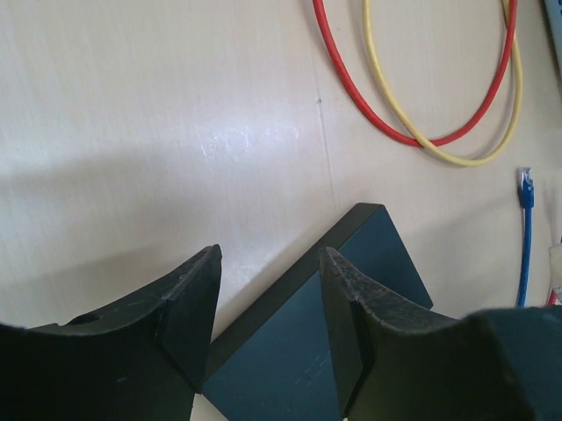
Input: Given pixel (343, 354) and pixel (241, 338), return the one closer to the camera.
Output: Pixel (343, 354)
Input: Can you tell how far pixel (27, 180) is from the camera? (Unit: mm)
Output: Approx. 153 millimeters
Input: Depth comparison between pixel (284, 311) and pixel (18, 196): which is farther?
Output: Pixel (284, 311)
Input: If you stretched a string from pixel (27, 180) straight to pixel (18, 196), how long would it be? (Unit: mm)
Output: Approx. 8 millimeters
Input: From where this photo was taken, how far away is pixel (539, 134)? (Unit: mm)
Output: Approx. 370 millimeters
